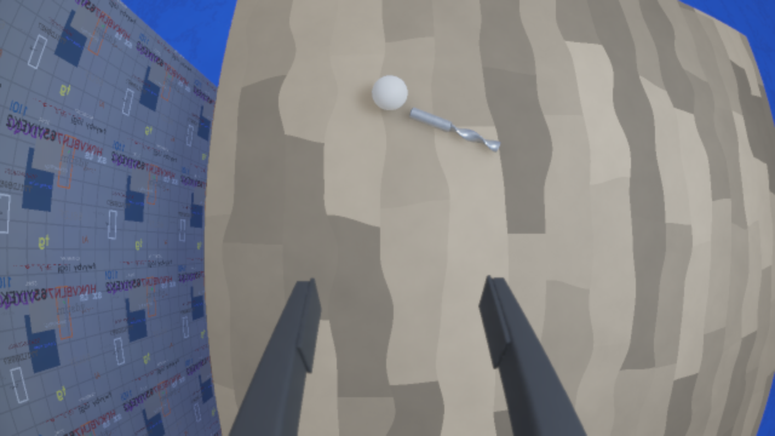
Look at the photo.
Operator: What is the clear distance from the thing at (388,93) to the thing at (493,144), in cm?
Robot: 0.9 cm
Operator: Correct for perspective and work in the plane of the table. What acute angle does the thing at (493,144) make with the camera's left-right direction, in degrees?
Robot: 22°
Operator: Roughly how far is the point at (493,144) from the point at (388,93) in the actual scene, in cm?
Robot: 10.8 cm
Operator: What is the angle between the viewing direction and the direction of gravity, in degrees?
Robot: 5°
